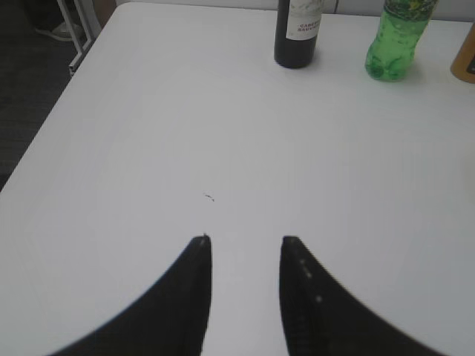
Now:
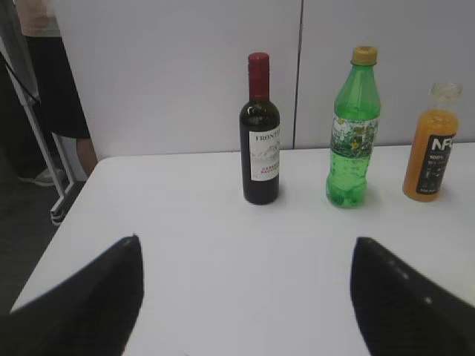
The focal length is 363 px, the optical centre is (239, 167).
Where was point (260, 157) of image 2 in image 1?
[300, 10]
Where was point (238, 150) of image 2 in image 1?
[275, 8]
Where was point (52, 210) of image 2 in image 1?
[70, 65]
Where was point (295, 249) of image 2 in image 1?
[322, 117]
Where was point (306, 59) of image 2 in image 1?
out of view
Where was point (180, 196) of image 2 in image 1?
[206, 51]
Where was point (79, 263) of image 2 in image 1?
[100, 105]
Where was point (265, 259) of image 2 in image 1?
[290, 124]
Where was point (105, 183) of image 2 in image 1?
[126, 28]
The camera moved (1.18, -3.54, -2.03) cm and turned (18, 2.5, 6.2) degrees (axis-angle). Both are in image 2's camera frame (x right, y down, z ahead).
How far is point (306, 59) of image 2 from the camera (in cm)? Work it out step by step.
Same point in image 1: out of view, so can't triangulate
Estimated depth ~ 61.8 cm
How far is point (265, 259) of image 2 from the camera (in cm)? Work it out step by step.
Same point in image 1: (290, 124)
Lens distortion: small
With the camera's turn undone = (290, 124) rotated by (-18, -2.5, -6.2) degrees = (276, 234)
Parallax in y = 234 - 259 = -25 px
Pixels from centre = 234 - 167 = 67 px
Depth = (focal length * move down - pixels from centre * move ahead) / parallax = (363 * (-3.54) - 67 * (-2.03)) / (-25) = (-1285.02 - (-136.01)) / (-25) = -1149.01 / (-25) = 46.0 cm
